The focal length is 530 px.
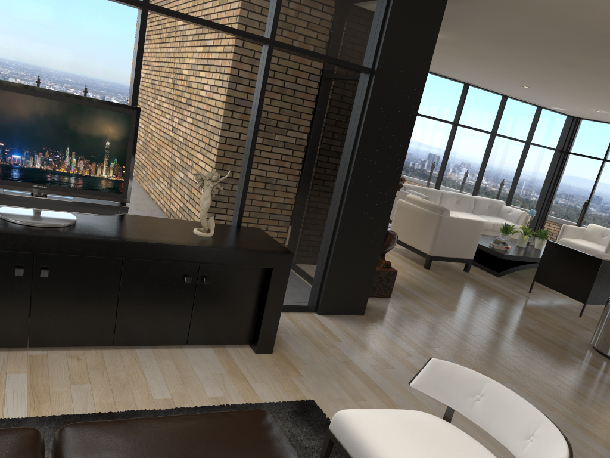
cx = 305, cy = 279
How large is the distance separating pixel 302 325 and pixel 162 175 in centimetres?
159

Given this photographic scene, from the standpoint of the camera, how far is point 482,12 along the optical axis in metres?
4.46

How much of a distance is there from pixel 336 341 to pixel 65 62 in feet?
8.69

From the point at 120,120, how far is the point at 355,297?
8.27 feet

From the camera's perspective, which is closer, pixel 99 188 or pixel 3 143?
pixel 3 143

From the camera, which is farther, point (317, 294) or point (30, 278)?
point (317, 294)

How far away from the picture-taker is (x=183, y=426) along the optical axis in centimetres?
189

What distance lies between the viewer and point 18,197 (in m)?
2.91

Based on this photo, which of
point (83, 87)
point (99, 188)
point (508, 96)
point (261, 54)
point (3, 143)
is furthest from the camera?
point (508, 96)

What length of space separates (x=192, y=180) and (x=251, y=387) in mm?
1577

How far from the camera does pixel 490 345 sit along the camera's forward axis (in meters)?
4.80

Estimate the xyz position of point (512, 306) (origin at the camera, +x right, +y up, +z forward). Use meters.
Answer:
(2.48, -0.32, 6.28)

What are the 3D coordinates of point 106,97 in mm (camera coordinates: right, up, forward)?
(-1267, 1162, 3363)

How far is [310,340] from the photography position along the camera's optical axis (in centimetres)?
404

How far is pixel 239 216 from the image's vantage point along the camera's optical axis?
13.1 ft

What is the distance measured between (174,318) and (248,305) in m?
0.50

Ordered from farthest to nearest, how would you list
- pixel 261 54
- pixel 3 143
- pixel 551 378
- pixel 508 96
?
1. pixel 508 96
2. pixel 551 378
3. pixel 261 54
4. pixel 3 143

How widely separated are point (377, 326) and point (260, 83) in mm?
2239

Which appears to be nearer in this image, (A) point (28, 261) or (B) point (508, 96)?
(A) point (28, 261)

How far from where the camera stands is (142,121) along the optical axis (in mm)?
3507

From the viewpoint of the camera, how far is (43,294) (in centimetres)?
295

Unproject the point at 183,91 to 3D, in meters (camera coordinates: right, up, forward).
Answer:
(-0.82, 1.27, 3.55)

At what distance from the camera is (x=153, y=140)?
358cm
